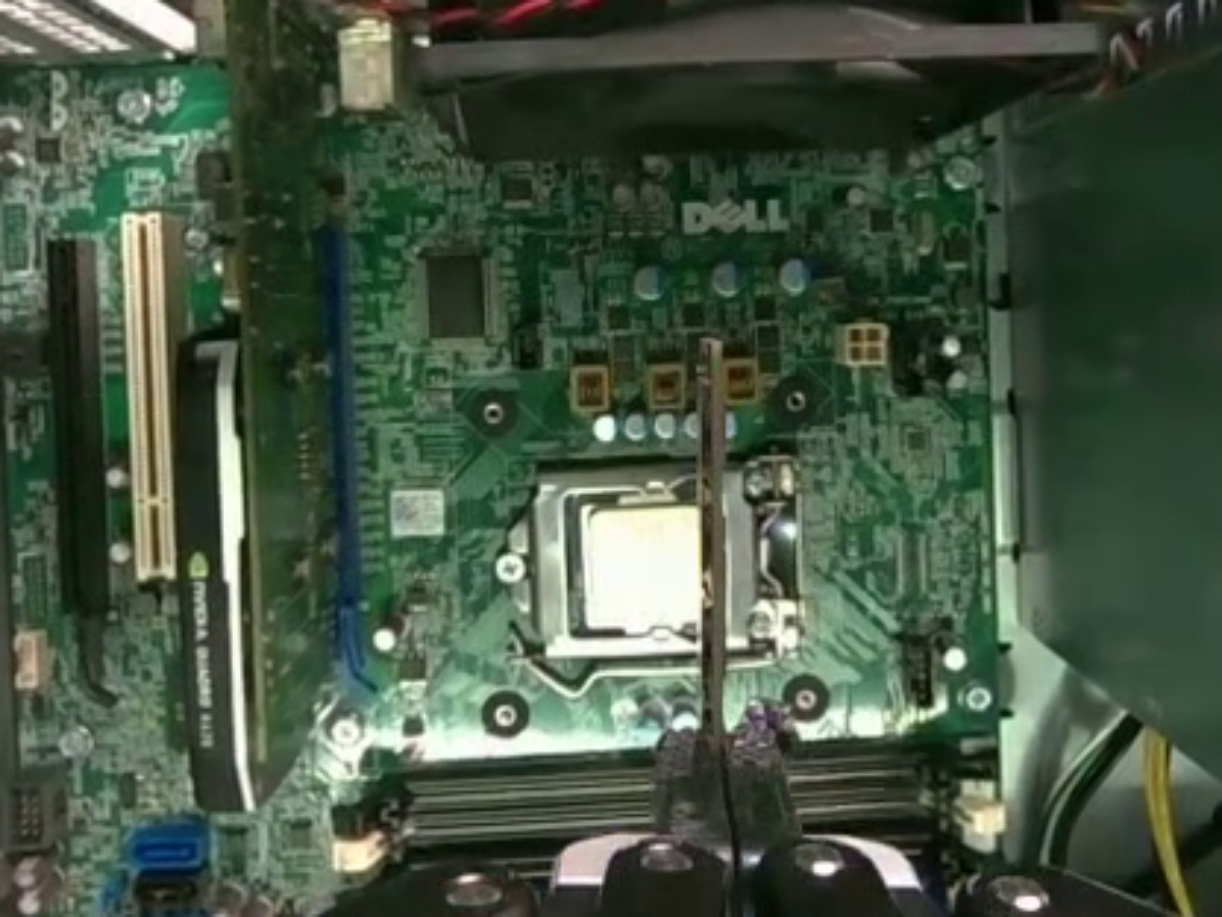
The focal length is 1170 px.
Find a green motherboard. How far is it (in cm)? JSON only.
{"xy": [462, 333], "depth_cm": 28.7}
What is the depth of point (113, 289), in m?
0.284
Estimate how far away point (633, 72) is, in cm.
14.8
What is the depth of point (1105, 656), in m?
0.252
